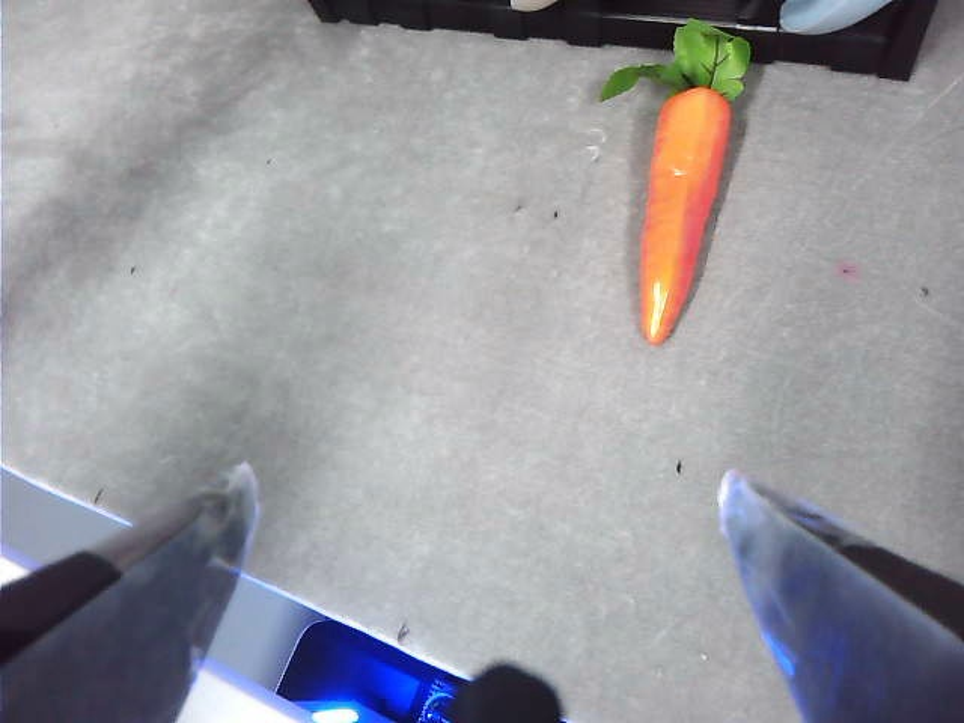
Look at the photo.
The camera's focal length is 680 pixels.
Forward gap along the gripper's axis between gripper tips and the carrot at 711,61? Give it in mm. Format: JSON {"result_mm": 296}
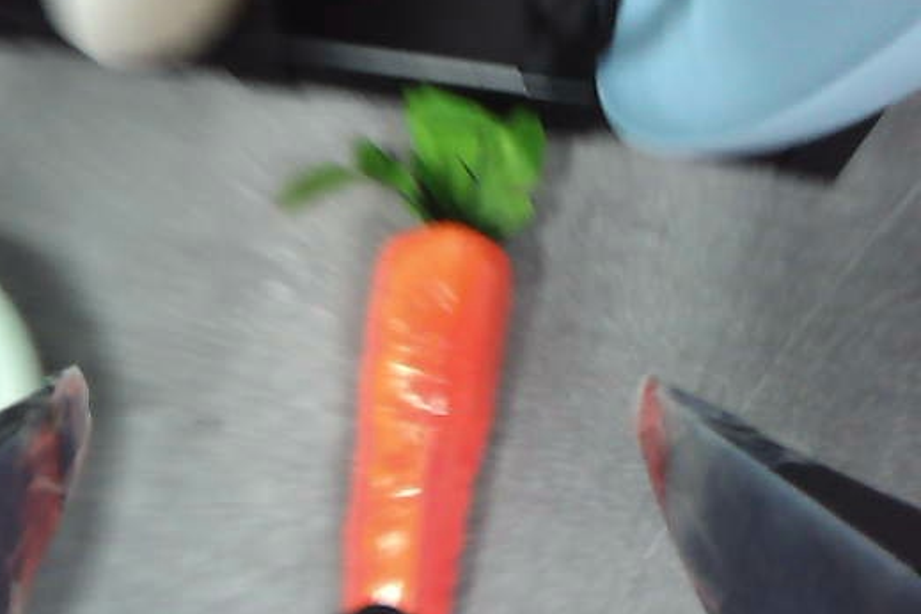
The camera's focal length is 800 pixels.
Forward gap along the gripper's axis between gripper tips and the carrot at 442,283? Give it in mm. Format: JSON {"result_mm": 84}
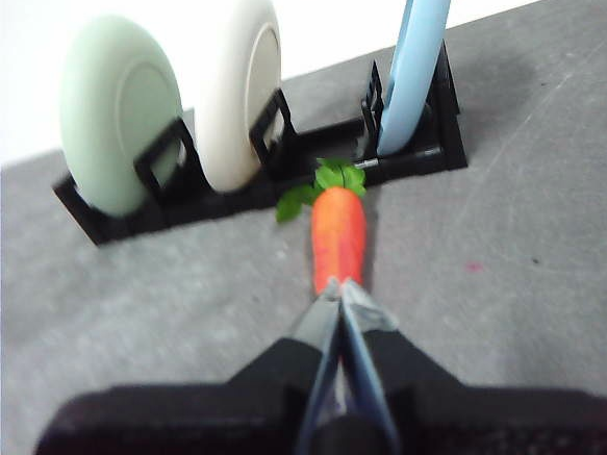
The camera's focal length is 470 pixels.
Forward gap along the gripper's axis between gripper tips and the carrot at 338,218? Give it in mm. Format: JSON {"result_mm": 193}
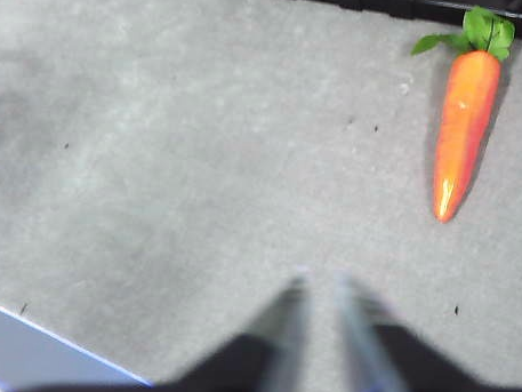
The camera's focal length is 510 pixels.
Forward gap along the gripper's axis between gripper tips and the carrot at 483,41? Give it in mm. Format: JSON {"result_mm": 321}
